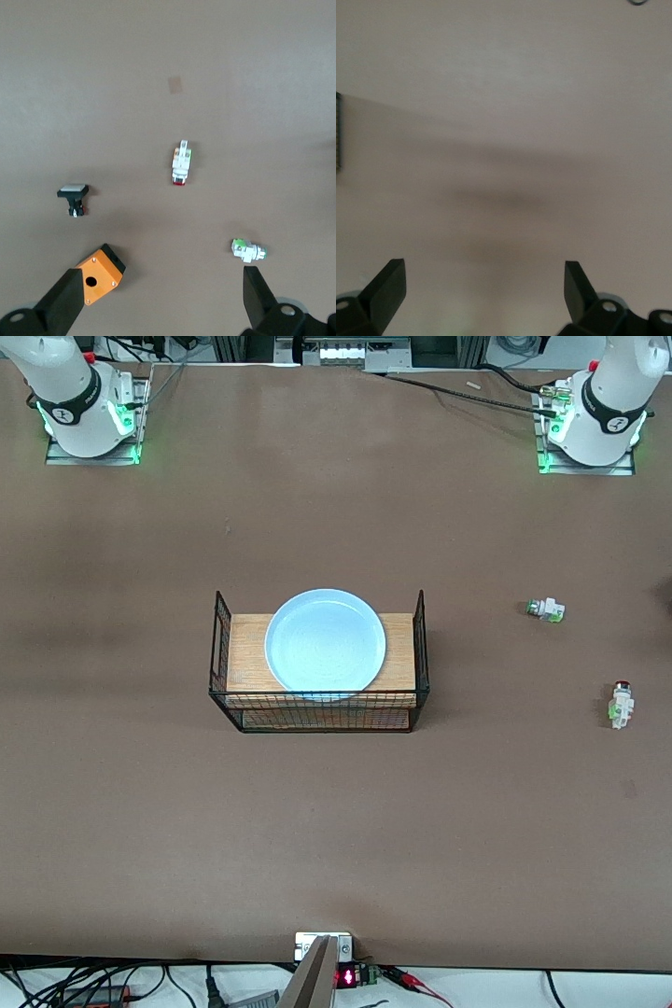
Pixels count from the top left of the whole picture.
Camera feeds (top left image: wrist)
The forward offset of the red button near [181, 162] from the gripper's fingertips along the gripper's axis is 32.9 cm.
